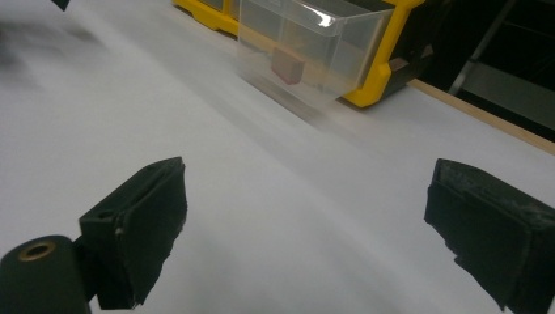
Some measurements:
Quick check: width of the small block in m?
0.023
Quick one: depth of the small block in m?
0.258
